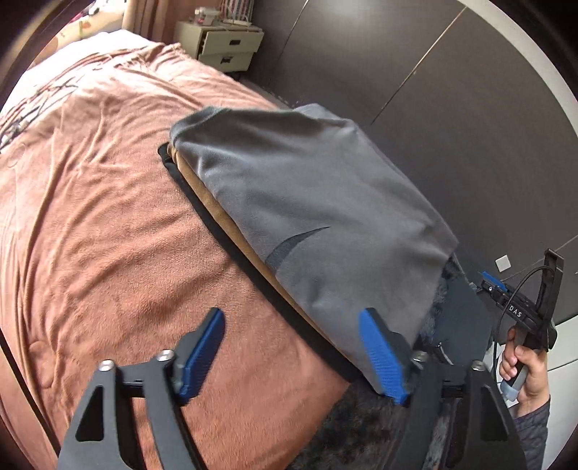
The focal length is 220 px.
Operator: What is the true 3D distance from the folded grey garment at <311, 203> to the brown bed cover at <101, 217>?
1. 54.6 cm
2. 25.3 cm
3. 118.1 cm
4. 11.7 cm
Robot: 2. 25.3 cm
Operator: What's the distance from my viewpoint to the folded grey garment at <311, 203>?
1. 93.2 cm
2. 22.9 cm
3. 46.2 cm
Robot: 2. 22.9 cm
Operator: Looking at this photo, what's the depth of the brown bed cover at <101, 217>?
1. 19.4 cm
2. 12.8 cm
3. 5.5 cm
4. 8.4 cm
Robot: 1. 19.4 cm
